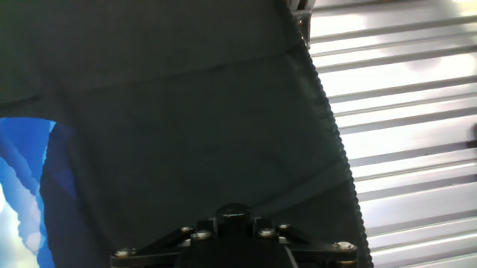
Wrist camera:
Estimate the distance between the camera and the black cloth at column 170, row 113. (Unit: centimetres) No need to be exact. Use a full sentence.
The z-distance from the camera to the black cloth at column 170, row 113 is 41 centimeters.
